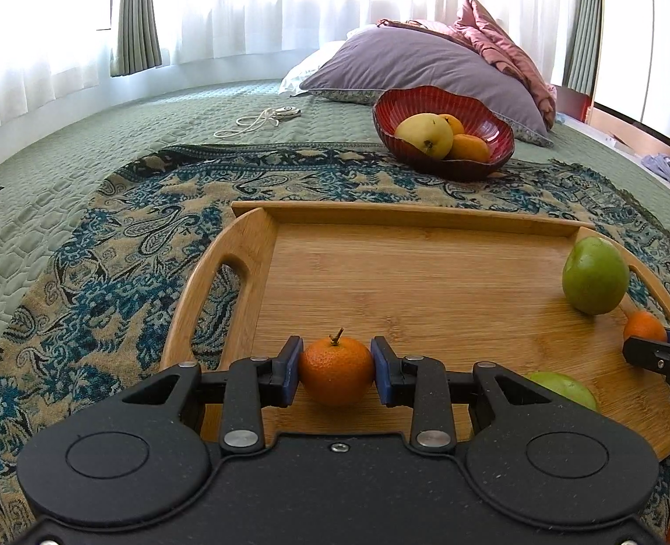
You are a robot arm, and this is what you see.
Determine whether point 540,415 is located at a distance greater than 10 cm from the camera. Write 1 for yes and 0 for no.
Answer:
0
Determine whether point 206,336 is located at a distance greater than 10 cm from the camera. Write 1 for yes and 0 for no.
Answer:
1
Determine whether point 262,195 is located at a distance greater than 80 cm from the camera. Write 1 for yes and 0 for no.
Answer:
0
